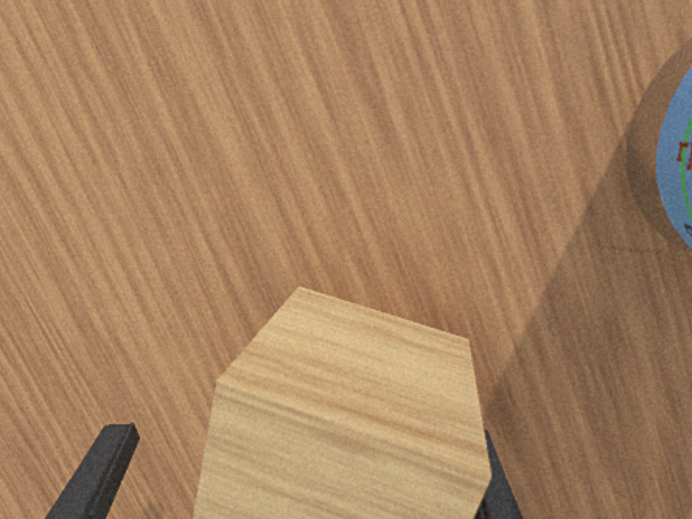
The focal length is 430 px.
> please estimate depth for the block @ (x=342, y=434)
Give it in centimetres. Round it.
about 8 cm
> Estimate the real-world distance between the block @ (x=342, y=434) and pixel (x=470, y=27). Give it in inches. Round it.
about 4 in
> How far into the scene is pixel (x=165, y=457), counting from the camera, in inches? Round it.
about 6 in
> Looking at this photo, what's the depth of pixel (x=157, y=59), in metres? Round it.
about 0.12 m
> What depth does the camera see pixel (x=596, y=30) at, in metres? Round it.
about 0.10 m
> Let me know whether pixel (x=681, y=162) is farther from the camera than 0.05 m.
yep
